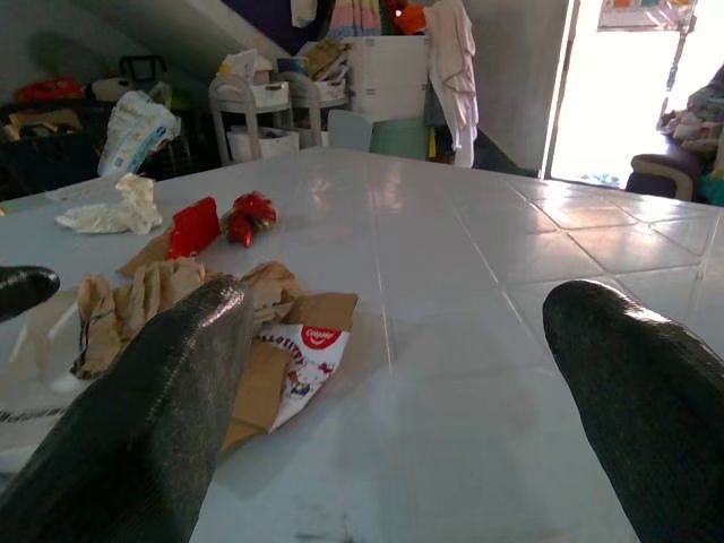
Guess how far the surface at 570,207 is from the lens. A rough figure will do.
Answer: 59 cm
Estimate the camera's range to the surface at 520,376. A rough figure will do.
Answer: 29 cm
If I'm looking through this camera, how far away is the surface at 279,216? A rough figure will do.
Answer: 58 cm
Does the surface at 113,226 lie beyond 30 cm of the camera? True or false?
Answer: true
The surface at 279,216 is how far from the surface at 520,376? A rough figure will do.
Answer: 38 cm
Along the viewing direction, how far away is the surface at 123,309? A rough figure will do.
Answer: 33 cm
